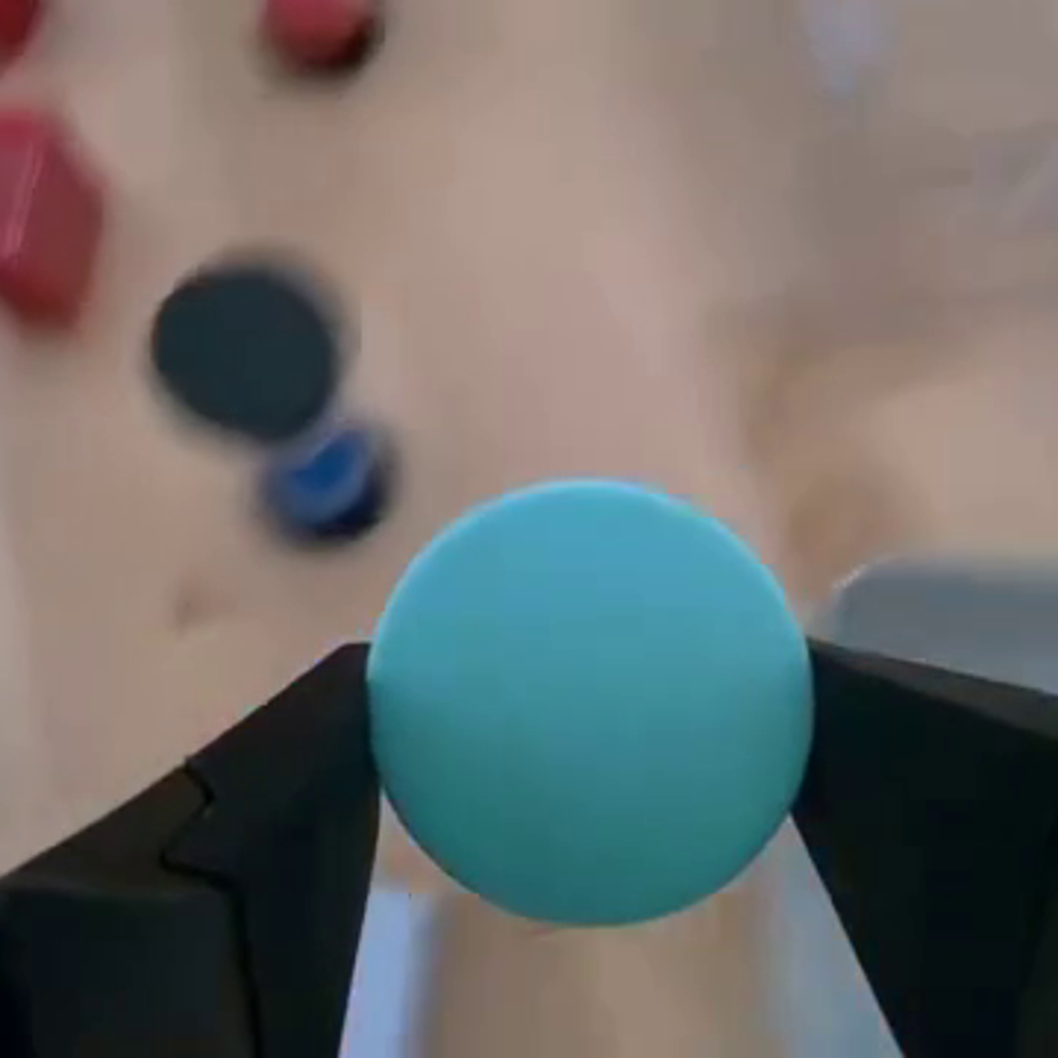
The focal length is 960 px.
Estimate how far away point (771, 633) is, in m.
0.089
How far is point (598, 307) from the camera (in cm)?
33.7
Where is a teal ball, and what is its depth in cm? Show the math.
Location: (589, 700)
Opposite edges: (589, 480), (589, 927)
Apparent size = 927 - 480 = 447 px
Actual size ≈ 4.1 cm
Distance = focal length × actual size / apparent size = 960 × 4.1 / 447 = 8.8 cm
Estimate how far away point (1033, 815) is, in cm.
6.3
